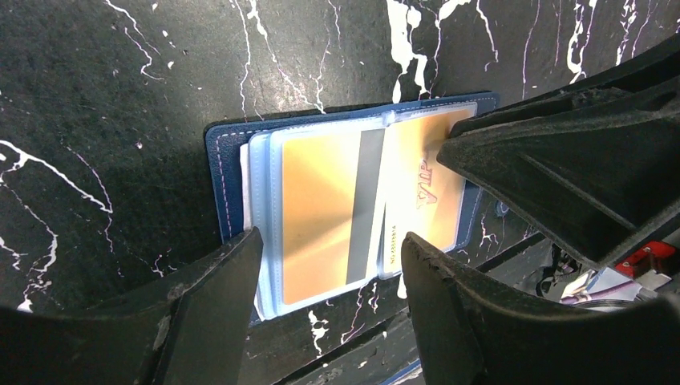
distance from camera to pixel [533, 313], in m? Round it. Roughly 0.06 metres.
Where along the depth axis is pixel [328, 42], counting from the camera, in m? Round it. It's about 0.13 metres away.
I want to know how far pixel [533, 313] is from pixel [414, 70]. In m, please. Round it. Roughly 0.13 metres in a straight line.
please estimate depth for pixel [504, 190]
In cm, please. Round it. About 16 centimetres.
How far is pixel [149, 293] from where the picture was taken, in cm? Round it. It's roughly 8 centimetres from the lens.
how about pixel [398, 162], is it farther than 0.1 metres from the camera Yep.
